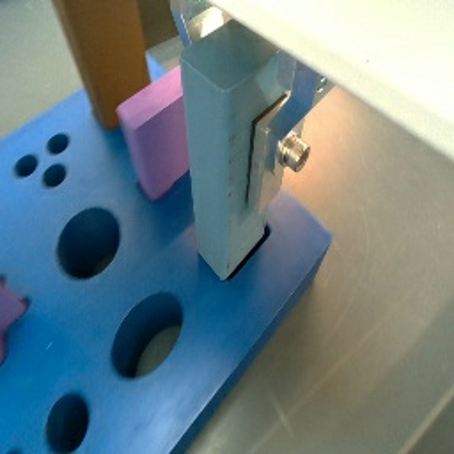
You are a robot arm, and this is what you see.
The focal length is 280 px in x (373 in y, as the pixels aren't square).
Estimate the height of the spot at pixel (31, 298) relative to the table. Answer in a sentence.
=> Relative to the table, the height of the spot at pixel (31, 298) is 5.0cm.
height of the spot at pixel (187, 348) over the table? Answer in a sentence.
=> Relative to the table, the height of the spot at pixel (187, 348) is 5.0cm.
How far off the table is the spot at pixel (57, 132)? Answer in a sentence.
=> The spot at pixel (57, 132) is 5.0cm above the table.
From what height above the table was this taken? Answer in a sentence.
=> The camera is 21.4cm above the table.
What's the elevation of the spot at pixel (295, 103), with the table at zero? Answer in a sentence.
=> Relative to the table, the height of the spot at pixel (295, 103) is 13.6cm.
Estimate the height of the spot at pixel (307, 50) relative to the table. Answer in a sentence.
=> The spot at pixel (307, 50) is 17.4cm above the table.
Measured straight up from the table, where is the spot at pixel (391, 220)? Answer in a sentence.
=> Relative to the table, the height of the spot at pixel (391, 220) is 0.0cm.
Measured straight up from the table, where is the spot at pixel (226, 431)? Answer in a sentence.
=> Relative to the table, the height of the spot at pixel (226, 431) is 0.0cm.
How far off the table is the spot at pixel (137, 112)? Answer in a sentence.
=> Measured up from the table, the spot at pixel (137, 112) is at 10.1cm.
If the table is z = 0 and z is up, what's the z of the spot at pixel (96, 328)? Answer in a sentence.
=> Relative to the table, the height of the spot at pixel (96, 328) is 5.0cm.
